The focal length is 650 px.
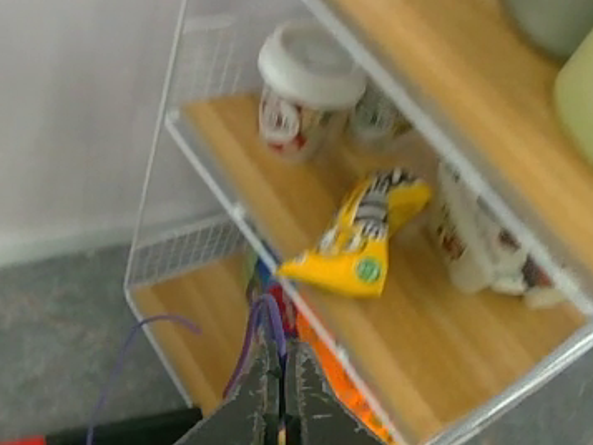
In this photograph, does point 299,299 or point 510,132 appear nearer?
point 510,132

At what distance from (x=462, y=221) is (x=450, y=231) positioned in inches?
0.54

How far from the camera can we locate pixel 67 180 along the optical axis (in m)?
0.633

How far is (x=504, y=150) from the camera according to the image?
0.273 meters

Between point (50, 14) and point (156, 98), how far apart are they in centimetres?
13.2

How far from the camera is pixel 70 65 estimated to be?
0.540 metres

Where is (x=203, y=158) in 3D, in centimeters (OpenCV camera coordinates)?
(-6.6, -4.4, 46.6)

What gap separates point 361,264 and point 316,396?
0.278 m

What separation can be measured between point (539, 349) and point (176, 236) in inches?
14.29

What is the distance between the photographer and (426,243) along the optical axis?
458 millimetres

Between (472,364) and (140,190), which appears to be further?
(140,190)

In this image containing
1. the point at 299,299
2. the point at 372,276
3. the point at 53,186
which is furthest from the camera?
the point at 53,186

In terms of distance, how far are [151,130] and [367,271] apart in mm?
333

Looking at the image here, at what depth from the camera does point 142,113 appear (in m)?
0.615

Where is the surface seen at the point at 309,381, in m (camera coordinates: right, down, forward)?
(0.002, 0.029, 0.117)

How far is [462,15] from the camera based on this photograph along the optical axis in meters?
0.336

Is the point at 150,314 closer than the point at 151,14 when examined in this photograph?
No

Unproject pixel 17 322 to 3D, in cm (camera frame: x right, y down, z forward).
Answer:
(-26.1, 9.4, 59.9)

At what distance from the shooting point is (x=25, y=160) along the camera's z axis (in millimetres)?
590

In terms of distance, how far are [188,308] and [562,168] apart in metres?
0.446

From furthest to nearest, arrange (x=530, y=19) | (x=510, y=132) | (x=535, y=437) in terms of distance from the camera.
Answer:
(x=535, y=437) > (x=530, y=19) > (x=510, y=132)

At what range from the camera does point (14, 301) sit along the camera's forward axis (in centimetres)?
61.2

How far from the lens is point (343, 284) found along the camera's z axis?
0.381 metres
